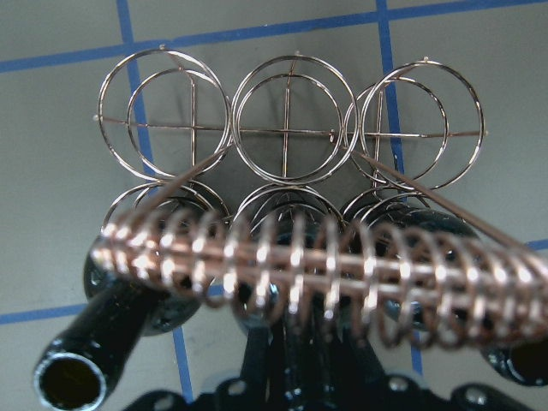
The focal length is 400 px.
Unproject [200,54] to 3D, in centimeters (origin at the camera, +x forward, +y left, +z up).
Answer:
(36.5, 6.9, 13.9)

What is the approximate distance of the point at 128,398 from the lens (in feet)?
1.329

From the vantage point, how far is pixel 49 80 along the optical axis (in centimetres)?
36.5

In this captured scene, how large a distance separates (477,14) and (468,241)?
27.7 cm

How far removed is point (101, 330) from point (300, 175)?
0.865 ft

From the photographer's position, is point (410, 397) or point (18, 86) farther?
point (18, 86)

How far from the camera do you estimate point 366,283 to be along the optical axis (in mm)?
116

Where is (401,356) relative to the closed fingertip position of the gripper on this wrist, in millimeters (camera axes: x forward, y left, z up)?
(247, -116, -97)

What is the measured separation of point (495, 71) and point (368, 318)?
34.7 cm

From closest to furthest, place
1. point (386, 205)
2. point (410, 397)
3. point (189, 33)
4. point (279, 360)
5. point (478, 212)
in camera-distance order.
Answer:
point (410, 397) < point (279, 360) < point (386, 205) < point (189, 33) < point (478, 212)

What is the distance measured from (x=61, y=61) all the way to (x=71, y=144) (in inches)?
2.97

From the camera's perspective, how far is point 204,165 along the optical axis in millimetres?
368

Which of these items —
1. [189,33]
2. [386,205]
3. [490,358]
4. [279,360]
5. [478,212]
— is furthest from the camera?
[478,212]

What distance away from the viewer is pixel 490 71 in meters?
0.373

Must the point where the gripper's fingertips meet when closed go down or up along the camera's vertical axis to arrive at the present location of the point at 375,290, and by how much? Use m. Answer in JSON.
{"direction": "up", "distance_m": 0.033}

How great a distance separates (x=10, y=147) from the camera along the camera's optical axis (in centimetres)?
37.2

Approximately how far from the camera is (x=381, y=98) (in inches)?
14.65

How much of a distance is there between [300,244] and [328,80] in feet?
0.839

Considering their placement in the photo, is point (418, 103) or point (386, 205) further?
point (418, 103)

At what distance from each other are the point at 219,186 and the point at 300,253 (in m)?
0.269

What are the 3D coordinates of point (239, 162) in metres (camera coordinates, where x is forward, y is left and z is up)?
(0.378, 0.035, 0.041)

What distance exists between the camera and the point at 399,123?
37.8 cm

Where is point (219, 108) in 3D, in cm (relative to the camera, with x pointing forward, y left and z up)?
(37.2, 5.2, 9.1)

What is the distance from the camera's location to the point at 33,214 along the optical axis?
380 mm

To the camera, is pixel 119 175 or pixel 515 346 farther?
pixel 119 175

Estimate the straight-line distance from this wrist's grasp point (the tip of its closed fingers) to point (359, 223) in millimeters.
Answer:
105

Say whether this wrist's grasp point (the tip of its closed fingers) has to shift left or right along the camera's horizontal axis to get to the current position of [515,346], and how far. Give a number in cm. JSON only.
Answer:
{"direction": "right", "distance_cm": 7.3}
